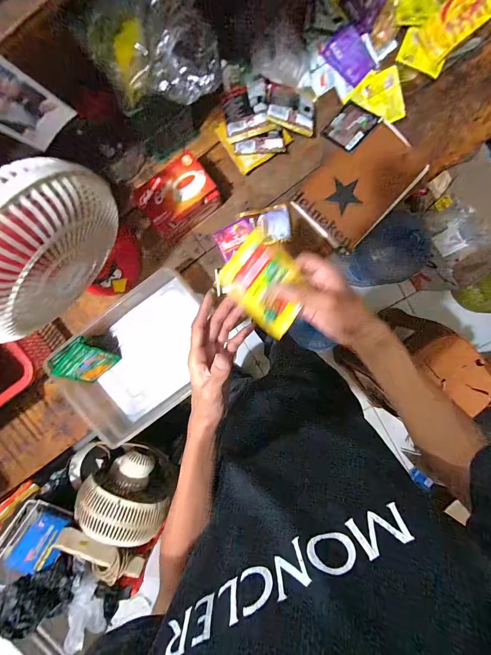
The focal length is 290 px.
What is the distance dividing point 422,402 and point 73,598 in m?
0.914

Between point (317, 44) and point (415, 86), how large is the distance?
188 millimetres

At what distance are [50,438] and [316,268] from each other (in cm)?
62.1

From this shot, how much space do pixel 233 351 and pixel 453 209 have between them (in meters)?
1.357

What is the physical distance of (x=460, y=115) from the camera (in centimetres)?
52.1

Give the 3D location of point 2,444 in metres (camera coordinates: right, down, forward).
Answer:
(-0.500, 0.240, 0.597)

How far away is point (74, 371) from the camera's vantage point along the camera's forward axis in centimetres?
49.3

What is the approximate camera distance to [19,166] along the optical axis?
25.3 centimetres

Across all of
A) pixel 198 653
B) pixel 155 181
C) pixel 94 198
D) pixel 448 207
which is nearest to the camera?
pixel 198 653

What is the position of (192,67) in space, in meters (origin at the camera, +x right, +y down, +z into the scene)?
(-0.062, -0.302, 0.337)

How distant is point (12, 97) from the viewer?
0.277 m

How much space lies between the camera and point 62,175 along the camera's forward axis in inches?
10.29

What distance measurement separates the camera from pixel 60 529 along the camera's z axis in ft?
2.353

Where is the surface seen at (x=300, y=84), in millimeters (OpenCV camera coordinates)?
(98, -434, 517)

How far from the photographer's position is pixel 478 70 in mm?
510

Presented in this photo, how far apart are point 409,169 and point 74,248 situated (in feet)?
1.803

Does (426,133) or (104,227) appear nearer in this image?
(104,227)

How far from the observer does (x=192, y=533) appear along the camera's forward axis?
36.2 centimetres

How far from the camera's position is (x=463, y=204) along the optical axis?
1245mm

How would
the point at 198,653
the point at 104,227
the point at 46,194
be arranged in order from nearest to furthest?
1. the point at 198,653
2. the point at 46,194
3. the point at 104,227

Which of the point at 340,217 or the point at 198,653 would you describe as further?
the point at 340,217

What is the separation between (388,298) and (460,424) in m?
1.272

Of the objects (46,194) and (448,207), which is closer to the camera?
(46,194)
